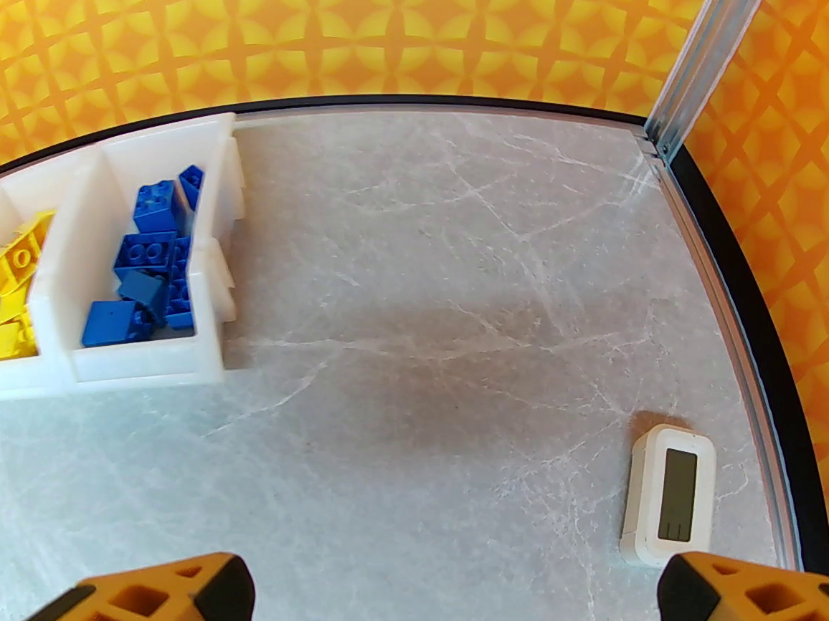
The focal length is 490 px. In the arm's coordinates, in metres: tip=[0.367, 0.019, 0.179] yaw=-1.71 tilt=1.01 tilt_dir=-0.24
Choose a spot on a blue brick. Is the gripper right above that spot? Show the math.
Blue brick: pixel (148, 252)
Spot straight below the gripper: (401, 583)
Gap right in the image ≈ -0.191 m
Gap up in the image ≈ 0.192 m
Image right, in the arm's axes = (cos(yaw), sin(yaw)) = (cos(-1.71), sin(-1.71)) = (-0.139, -0.990)
Image up, in the arm's axes = (-sin(yaw), cos(yaw)) = (0.990, -0.139)
Move = gap right × image right + gap up × image up = -0.191 × (-0.139, -0.990) + 0.192 × (0.990, -0.139) = (0.217, 0.162) m
Target = tip + move = (0.367, 0.019) + (0.217, 0.162) = (0.584, 0.181) m
Distance to move = √(0.217² + 0.162²) = 0.271 m
Lined up (within 0.02 m)? 0.271 ≥ 0.02, so no
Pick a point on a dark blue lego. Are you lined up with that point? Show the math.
Dark blue lego: pixel (158, 208)
Spot straight below the gripper: (401, 583)
Gap right in the image ≈ -0.186 m
Gap up in the image ≈ 0.217 m
Image right, in the arm's axes = (cos(yaw), sin(yaw)) = (cos(-1.71), sin(-1.71)) = (-0.139, -0.990)
Image up, in the arm's axes = (-sin(yaw), cos(yaw)) = (0.990, -0.139)
Move = gap right × image right + gap up × image up = -0.186 × (-0.139, -0.990) + 0.217 × (0.990, -0.139) = (0.241, 0.154) m
Target = tip + move = (0.367, 0.019) + (0.241, 0.154) = (0.608, 0.173) m
Distance to move = √(0.241² + 0.154²) = 0.286 m
Lined up (within 0.02 m)? 0.286 ≥ 0.02, so no
